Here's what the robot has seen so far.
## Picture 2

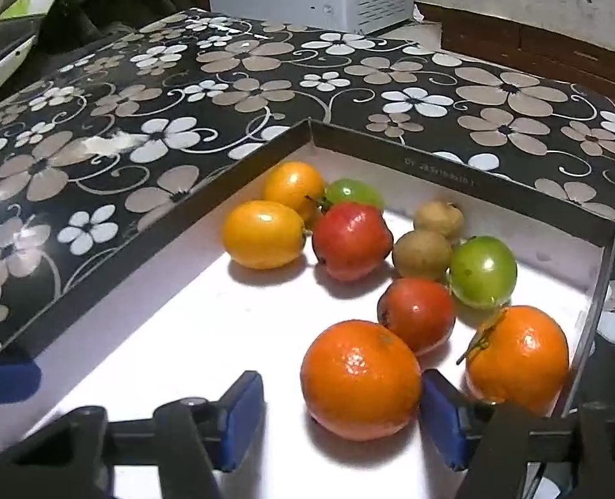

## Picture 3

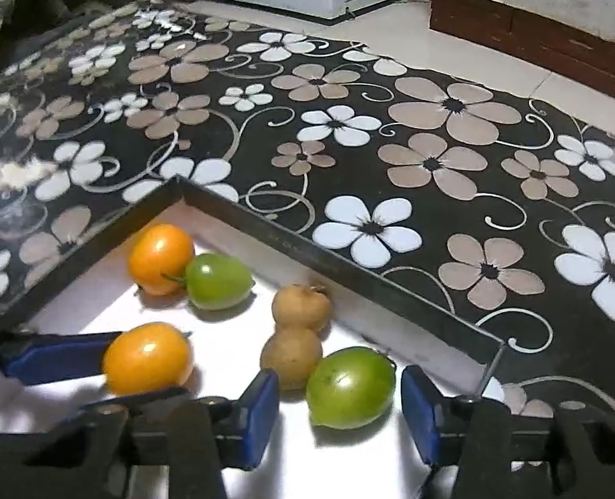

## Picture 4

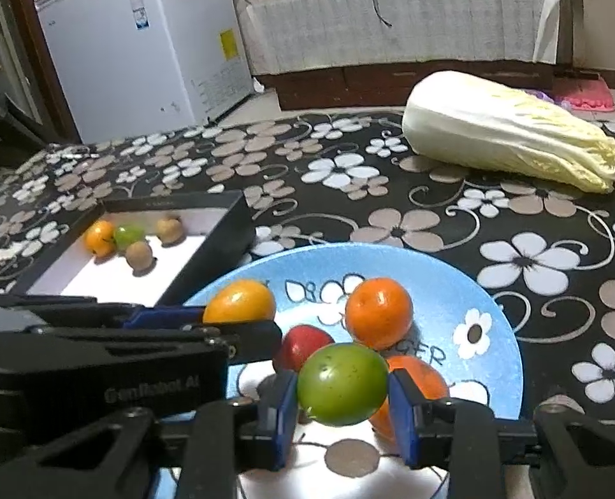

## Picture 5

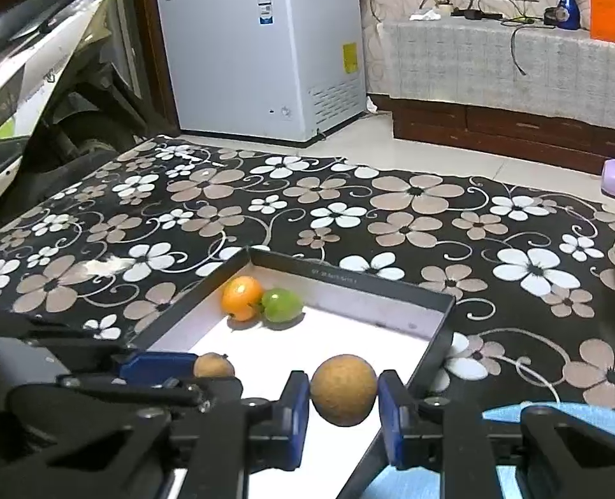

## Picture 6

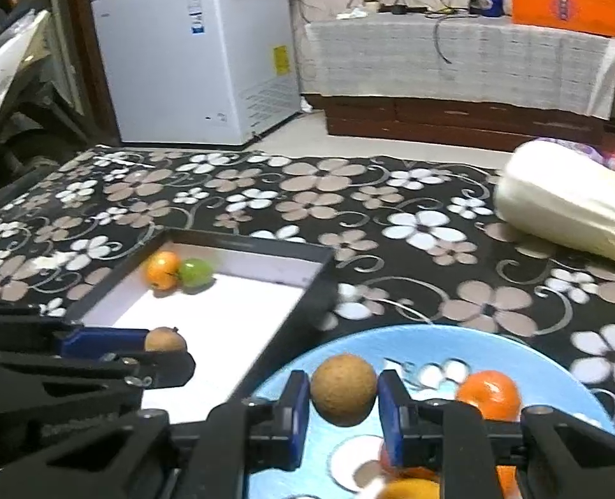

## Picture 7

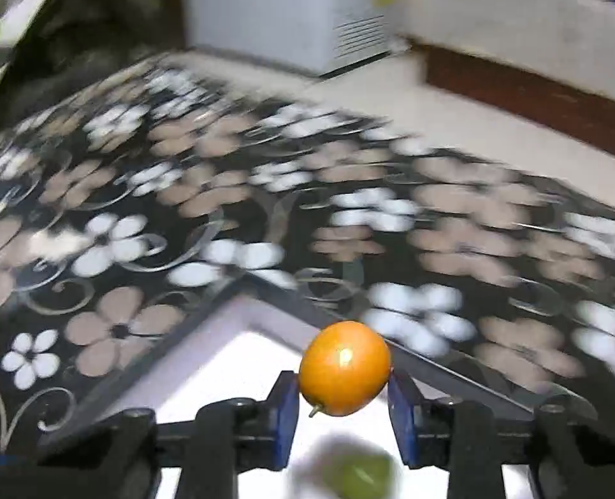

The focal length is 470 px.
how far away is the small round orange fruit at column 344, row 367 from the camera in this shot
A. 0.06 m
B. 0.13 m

B. 0.13 m

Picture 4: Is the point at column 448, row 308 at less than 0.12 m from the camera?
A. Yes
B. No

B. No

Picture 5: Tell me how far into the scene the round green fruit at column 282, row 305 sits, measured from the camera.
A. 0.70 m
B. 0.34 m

B. 0.34 m

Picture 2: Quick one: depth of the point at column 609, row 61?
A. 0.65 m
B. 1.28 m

B. 1.28 m

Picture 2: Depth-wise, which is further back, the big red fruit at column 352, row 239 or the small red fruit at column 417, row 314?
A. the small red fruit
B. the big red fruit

B. the big red fruit

